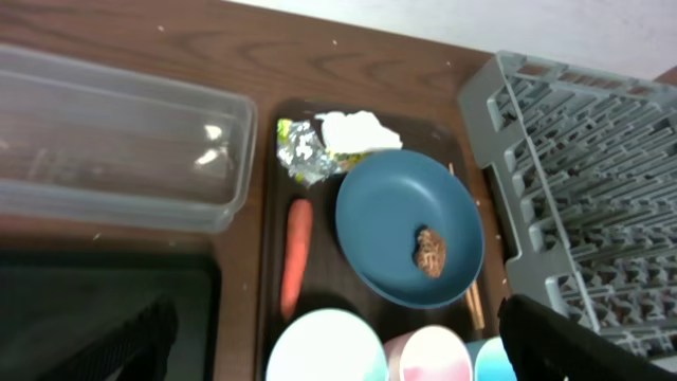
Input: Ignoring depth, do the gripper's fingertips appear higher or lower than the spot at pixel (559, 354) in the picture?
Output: The gripper's fingertips are higher in the picture.
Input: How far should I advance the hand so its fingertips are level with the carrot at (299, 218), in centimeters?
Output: 27.4cm from the fingertips.
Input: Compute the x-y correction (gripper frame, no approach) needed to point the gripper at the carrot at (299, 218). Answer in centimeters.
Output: In the gripper frame, pointing the fingers straight at the carrot at (299, 218) calls for a shift of 4.8cm to the left and 13.3cm down.
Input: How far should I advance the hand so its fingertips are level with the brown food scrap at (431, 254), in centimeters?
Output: 28.6cm from the fingertips.
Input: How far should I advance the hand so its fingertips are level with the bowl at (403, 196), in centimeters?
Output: 36.2cm from the fingertips.
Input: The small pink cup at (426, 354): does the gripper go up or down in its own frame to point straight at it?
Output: In the gripper's frame, pointing straight at the small pink cup at (426, 354) requires the gripper to move down.
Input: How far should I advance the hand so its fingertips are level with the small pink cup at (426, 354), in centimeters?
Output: 17.3cm from the fingertips.
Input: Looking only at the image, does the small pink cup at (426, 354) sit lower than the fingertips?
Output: Yes.
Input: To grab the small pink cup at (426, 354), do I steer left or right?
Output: The answer is right.
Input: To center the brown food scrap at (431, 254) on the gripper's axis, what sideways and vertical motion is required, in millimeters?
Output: To line the gripper up with the brown food scrap at (431, 254) in its own frame, it should move 114mm to the right and 193mm down.
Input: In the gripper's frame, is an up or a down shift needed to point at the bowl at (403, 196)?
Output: To aim directly at the bowl at (403, 196), the end effector must shift, in its own frame, down.
